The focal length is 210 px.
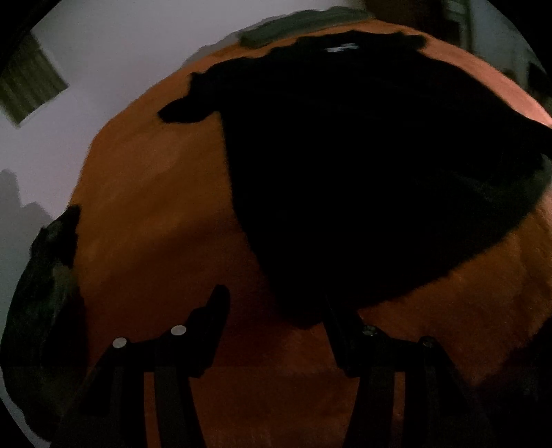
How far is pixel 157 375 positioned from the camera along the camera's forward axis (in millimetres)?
51

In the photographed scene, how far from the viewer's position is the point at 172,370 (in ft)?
0.179

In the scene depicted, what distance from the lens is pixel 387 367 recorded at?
0.180 feet

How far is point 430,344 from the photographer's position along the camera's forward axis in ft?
0.204

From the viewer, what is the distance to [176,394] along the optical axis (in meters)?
0.045
